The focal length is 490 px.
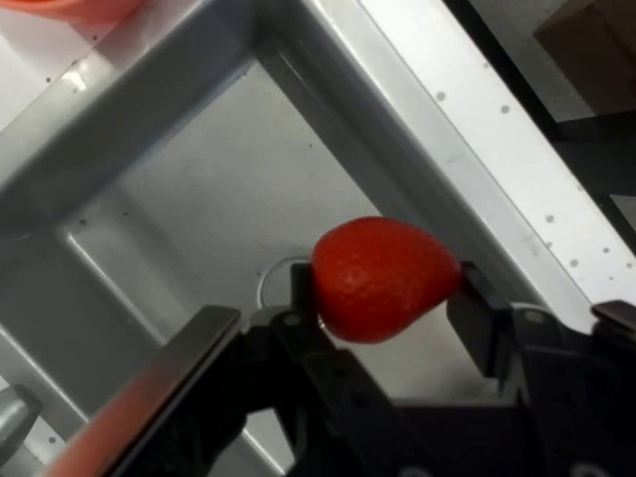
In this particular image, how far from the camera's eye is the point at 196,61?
195 millimetres

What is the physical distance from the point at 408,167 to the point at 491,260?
0.048m

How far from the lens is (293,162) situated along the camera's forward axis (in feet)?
0.765

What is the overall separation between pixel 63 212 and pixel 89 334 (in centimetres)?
6.0

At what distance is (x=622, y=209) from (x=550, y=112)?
196mm

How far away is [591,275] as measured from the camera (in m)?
0.186

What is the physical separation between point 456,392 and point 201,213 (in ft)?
0.508

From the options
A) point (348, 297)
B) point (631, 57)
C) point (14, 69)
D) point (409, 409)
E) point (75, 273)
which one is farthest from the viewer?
point (631, 57)

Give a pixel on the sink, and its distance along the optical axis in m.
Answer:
(227, 173), 0.233 m

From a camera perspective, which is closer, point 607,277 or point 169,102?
point 607,277

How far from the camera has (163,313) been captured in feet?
0.790

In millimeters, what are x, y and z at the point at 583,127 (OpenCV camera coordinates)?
(319, -134, 593)

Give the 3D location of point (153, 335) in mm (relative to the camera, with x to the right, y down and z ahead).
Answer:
(-82, 48, 240)

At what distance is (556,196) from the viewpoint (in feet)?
0.595

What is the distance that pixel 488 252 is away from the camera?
0.607 ft

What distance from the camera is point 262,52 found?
0.731 ft

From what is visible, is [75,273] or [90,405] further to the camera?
[75,273]

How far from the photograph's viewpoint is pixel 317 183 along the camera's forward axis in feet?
0.771
